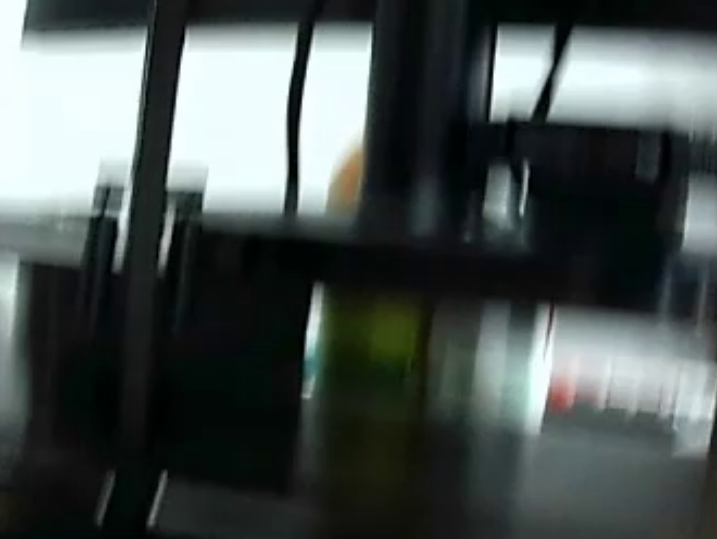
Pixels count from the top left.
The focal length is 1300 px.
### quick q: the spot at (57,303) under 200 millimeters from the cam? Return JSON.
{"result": false}

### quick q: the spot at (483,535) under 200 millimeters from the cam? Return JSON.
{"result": false}

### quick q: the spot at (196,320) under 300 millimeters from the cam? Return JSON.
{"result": false}

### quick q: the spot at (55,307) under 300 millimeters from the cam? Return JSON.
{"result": false}

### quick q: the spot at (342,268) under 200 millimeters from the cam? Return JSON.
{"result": false}

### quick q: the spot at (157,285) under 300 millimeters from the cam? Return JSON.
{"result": false}

